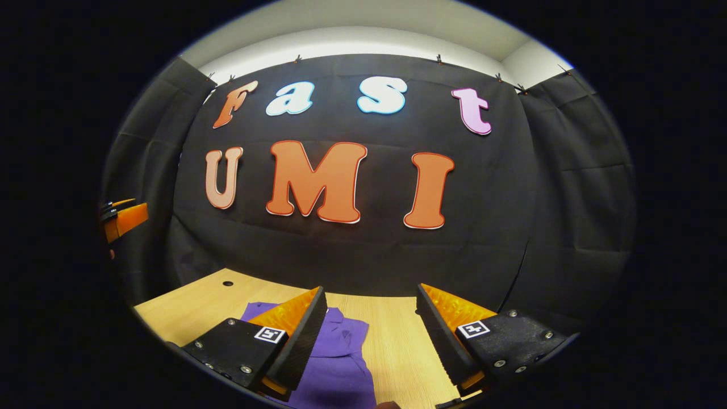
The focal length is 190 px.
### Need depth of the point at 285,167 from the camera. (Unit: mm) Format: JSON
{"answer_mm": 599}

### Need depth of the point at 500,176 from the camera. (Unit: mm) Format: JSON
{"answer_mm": 593}

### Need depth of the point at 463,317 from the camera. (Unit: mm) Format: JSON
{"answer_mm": 77}

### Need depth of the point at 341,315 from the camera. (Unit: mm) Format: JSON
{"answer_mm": 522}

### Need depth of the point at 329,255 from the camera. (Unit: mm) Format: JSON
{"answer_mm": 672}

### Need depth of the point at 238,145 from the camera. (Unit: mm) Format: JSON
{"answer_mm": 610}

